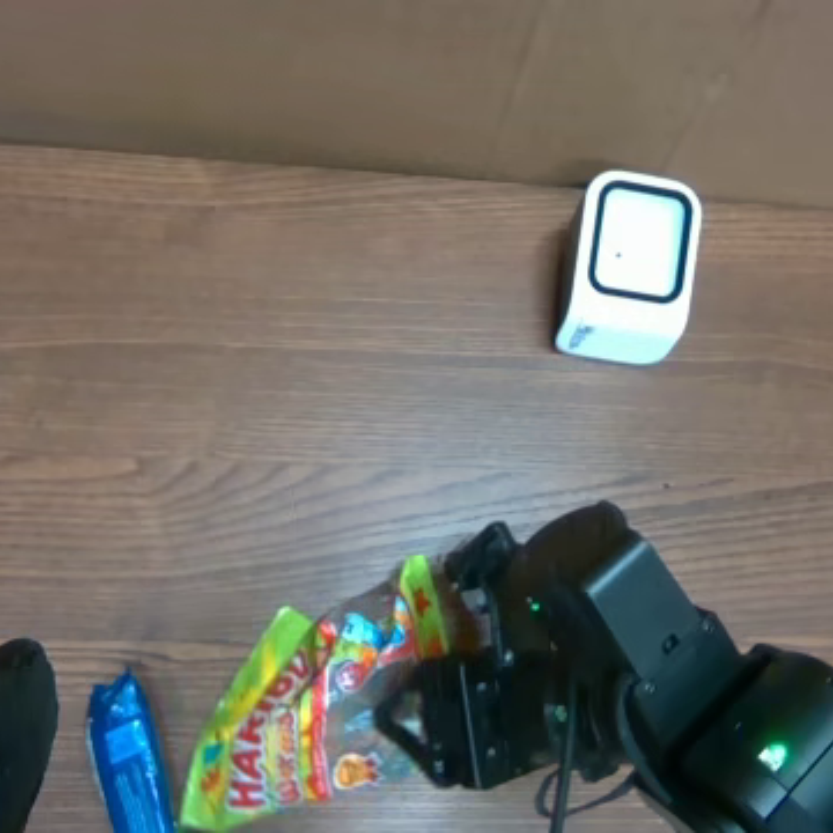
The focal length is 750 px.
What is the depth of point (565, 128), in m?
0.593
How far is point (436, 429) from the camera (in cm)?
56.3
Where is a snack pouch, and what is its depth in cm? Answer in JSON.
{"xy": [290, 748], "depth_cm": 44.4}
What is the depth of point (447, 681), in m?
0.391
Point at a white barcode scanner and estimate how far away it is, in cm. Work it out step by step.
Position in the image: (639, 218)
Opposite edges: (616, 362), (643, 174)
Size in the image = √((643 − 616)² + (362 − 174)²) = 190 px
Physical size ≈ 14.1 cm
Depth = focal length × physical size ÷ size in the image = 750 × 14.1 ÷ 190 = 55.7 cm
